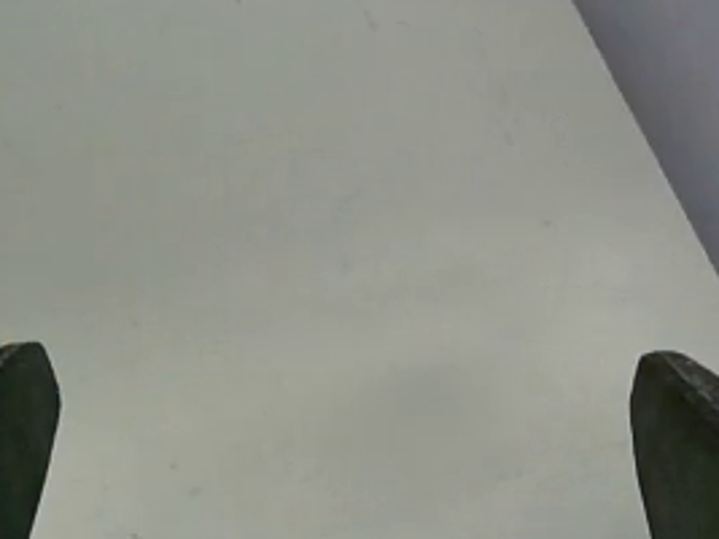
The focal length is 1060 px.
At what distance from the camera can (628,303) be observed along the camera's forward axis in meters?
0.763

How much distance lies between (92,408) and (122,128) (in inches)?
6.03

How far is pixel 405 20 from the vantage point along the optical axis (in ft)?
2.426

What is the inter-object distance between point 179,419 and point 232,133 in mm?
176

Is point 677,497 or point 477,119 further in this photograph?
point 477,119

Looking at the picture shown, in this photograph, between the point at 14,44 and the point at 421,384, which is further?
the point at 421,384

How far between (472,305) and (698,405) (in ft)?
1.754

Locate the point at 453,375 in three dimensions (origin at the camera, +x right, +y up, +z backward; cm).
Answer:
(5.5, -6.1, -61.5)

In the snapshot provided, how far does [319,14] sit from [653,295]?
0.324m

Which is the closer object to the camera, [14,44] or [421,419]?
[14,44]

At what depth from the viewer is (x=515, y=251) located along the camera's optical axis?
703mm

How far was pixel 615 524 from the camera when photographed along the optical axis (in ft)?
2.124

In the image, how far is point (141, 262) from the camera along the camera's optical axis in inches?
20.16

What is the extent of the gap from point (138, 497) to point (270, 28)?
312 mm

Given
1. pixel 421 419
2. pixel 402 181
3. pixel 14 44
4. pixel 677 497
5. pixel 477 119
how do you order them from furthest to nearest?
pixel 477 119 > pixel 402 181 > pixel 421 419 > pixel 14 44 > pixel 677 497

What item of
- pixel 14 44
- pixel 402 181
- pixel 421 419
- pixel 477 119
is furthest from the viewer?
pixel 477 119

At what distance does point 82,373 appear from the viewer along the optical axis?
46.7 centimetres

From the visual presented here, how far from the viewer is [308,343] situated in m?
0.556

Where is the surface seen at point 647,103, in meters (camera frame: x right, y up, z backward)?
(0.261, 0.150, -0.950)

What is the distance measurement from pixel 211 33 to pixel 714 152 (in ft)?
1.640

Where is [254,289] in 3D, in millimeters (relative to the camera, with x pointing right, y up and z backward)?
(-54, -10, -550)

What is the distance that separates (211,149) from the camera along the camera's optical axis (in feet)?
1.878

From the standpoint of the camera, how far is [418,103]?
0.707 meters
